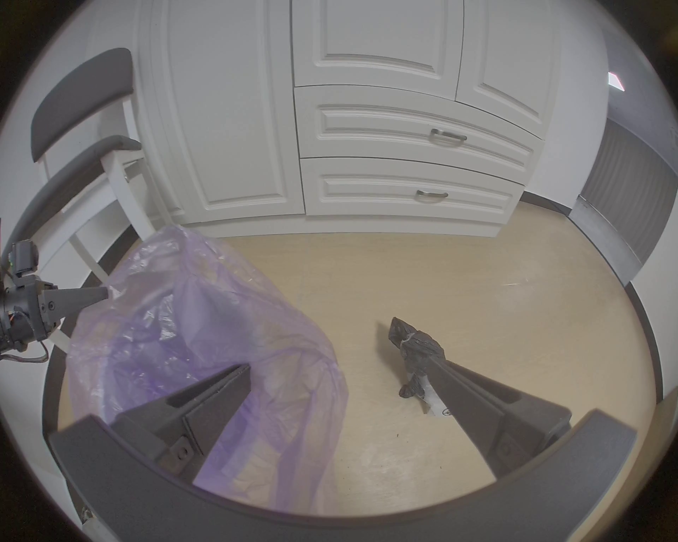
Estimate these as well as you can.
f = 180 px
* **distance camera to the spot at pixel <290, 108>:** 34 centimeters
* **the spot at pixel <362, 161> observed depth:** 44 centimeters
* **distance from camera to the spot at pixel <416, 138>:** 39 centimeters
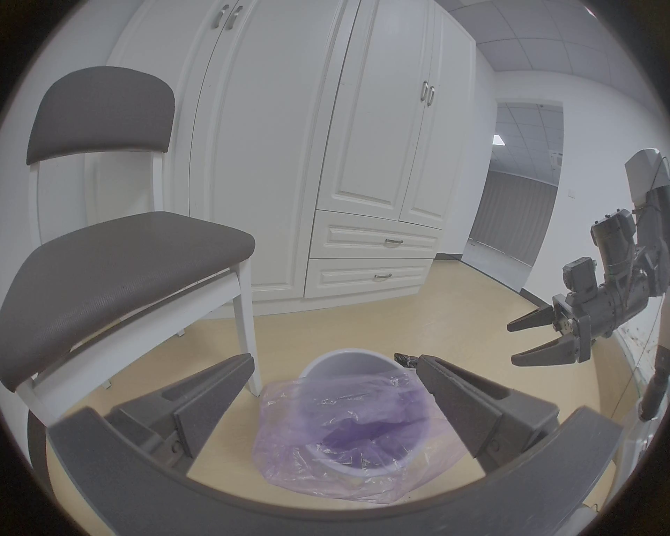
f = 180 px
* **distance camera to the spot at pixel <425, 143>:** 65 centimeters
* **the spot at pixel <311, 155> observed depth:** 51 centimeters
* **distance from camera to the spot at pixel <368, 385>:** 25 centimeters
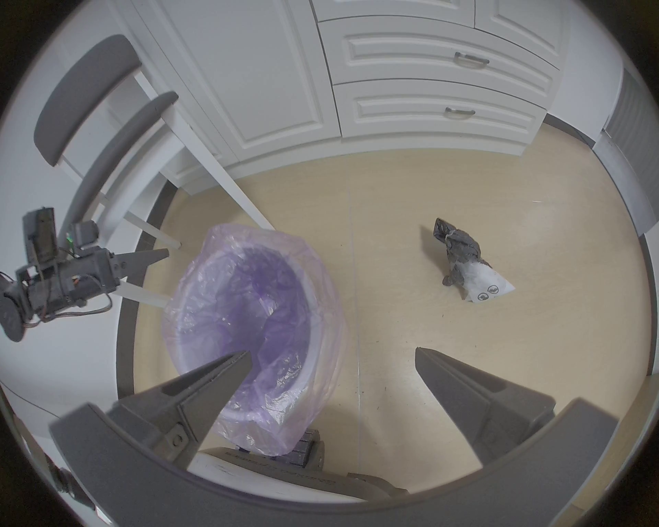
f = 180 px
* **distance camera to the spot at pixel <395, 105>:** 40 centimeters
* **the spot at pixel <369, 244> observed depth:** 46 centimeters
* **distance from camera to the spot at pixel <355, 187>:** 54 centimeters
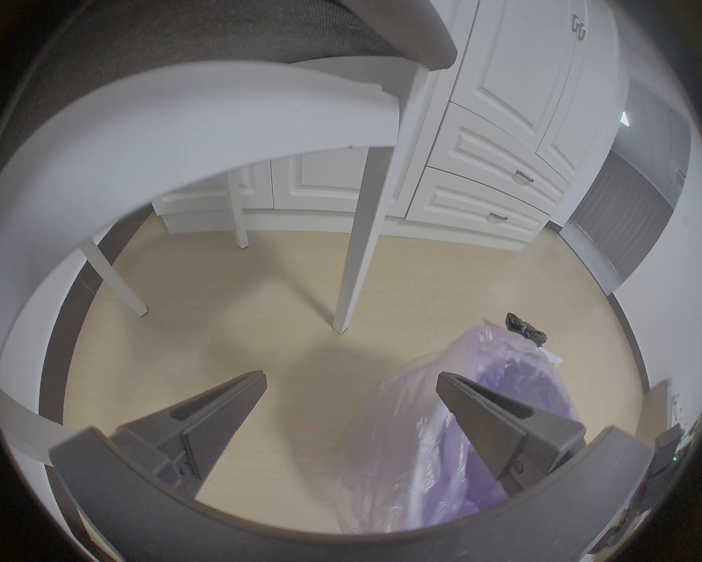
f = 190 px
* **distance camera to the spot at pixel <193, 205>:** 43 centimeters
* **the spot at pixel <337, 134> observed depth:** 8 centimeters
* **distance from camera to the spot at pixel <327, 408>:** 30 centimeters
